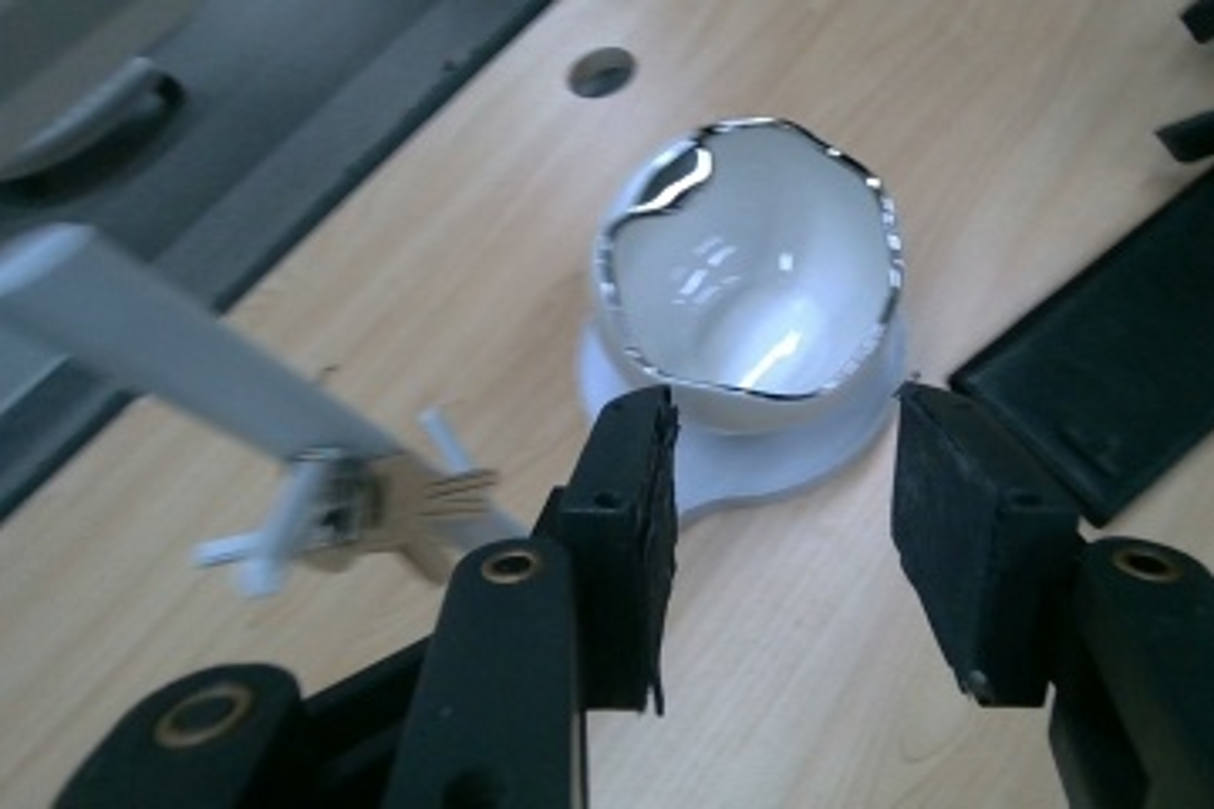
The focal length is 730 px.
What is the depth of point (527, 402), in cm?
39.6
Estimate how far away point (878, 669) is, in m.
0.308
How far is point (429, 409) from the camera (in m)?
0.405
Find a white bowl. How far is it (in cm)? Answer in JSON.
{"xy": [757, 278], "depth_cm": 38.0}
